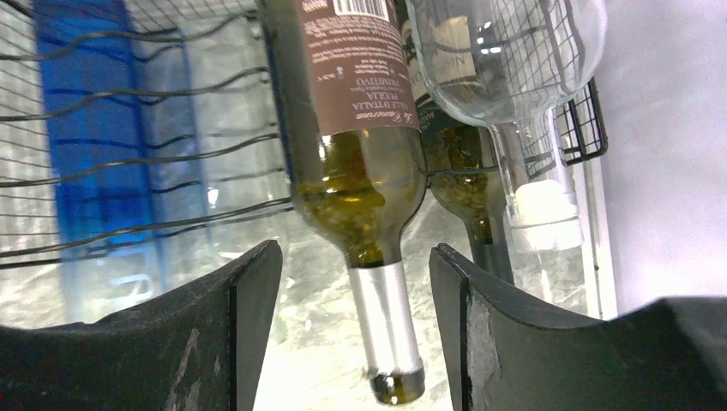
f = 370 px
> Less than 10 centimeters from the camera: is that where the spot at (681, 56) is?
No
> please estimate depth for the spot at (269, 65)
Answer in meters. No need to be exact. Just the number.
0.19
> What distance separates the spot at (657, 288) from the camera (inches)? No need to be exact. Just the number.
13
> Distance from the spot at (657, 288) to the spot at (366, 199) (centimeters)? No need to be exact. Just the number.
32
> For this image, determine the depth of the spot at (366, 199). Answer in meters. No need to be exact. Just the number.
0.17
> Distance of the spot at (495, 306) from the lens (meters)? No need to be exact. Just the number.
0.08
